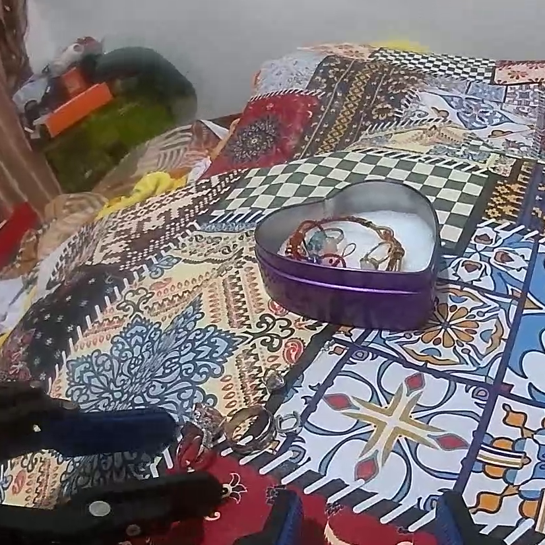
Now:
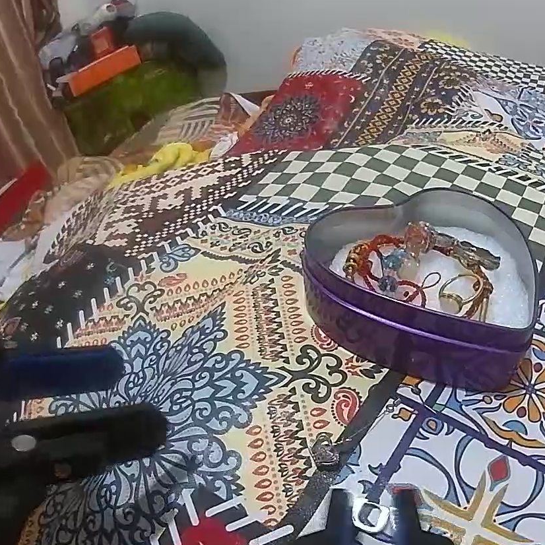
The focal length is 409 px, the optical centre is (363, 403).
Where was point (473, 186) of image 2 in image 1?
[404, 176]
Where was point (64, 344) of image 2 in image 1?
[76, 342]
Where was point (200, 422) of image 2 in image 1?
[186, 378]
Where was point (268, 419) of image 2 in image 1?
[236, 369]
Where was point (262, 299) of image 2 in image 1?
[230, 286]
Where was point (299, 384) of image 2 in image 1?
[258, 341]
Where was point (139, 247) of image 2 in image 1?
[131, 262]
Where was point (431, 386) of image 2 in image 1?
[361, 331]
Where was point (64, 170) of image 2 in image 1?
[51, 208]
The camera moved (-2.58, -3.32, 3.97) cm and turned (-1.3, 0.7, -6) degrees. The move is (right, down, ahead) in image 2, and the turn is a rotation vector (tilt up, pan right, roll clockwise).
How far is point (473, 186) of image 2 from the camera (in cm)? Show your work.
Match in image 1: (404, 176)
Lens distortion: too large to triangulate
Depth by eye ≈ 23.4 cm
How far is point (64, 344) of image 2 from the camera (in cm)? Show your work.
Match in image 1: (76, 342)
Lens distortion: too large to triangulate
Depth by eye ≈ 17.8 cm
